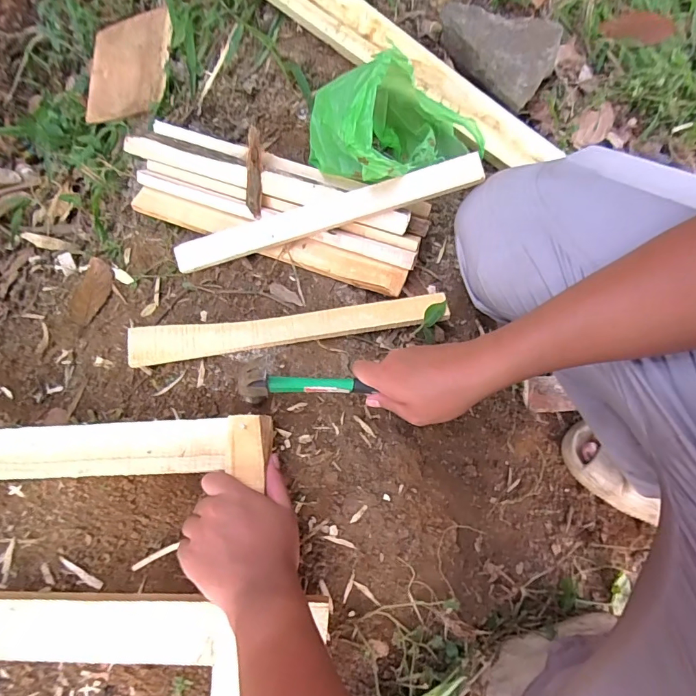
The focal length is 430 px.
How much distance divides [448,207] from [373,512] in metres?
0.431

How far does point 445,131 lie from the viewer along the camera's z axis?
0.605m

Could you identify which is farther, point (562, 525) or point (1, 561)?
point (562, 525)

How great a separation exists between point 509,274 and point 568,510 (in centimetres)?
38.9

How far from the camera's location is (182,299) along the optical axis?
0.569m

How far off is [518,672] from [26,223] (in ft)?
3.491

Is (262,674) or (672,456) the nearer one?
(262,674)

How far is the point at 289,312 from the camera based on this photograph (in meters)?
0.550

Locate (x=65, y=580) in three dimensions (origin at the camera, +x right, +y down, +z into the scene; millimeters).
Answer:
(-298, 245, 450)

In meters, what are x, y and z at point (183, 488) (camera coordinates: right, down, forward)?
(-0.185, 0.158, 0.481)

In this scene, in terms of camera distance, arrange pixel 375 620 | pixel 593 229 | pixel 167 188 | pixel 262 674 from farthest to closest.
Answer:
pixel 167 188 → pixel 375 620 → pixel 593 229 → pixel 262 674

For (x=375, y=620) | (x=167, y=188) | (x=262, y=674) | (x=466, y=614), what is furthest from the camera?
(x=167, y=188)

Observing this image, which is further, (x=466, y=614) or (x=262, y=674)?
(x=466, y=614)

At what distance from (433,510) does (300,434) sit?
0.633 feet

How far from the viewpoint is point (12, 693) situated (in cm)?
42.7

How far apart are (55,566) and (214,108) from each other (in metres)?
0.674

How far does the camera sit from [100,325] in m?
0.577

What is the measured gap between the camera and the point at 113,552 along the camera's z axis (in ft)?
1.499

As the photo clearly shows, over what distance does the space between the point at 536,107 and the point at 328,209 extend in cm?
36.7

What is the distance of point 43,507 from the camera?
1.553 feet

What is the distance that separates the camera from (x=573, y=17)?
0.673 m

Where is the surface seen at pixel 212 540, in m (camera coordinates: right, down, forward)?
(-0.123, 0.176, 0.390)

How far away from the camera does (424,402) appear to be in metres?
0.414
